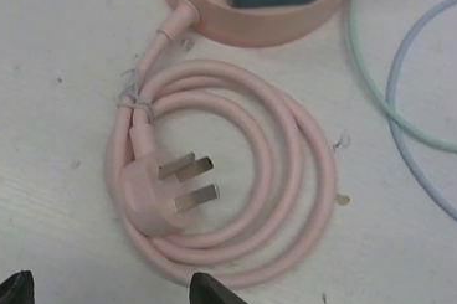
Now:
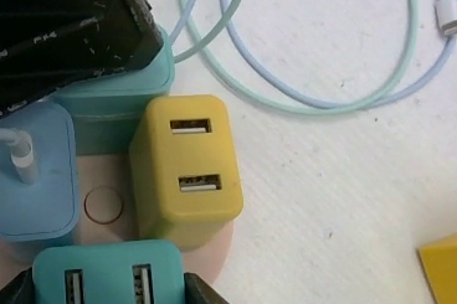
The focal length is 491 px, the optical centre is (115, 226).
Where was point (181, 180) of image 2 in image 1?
out of view
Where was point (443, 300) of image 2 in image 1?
out of view
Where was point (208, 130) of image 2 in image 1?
out of view
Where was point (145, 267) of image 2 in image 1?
out of view
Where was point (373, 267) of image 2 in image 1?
out of view
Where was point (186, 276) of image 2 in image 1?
on the gripper
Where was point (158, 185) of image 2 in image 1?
out of view
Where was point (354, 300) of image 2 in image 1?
out of view
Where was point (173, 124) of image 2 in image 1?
out of view
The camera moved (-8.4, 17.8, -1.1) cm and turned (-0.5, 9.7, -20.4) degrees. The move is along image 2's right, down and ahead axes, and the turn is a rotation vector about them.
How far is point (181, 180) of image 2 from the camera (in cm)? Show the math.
Same point in image 1: out of view, so can't triangulate
Depth ~ 14.3 cm
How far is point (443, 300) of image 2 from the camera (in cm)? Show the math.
Same point in image 1: out of view, so can't triangulate
Depth ~ 22.3 cm
